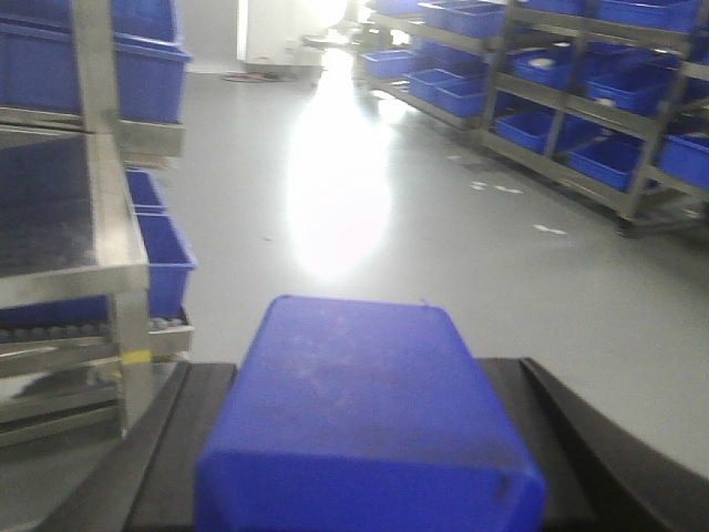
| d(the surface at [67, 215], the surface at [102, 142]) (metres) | 0.3 |
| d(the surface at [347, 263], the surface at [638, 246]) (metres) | 1.6 |
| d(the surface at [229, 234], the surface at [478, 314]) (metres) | 1.2 |
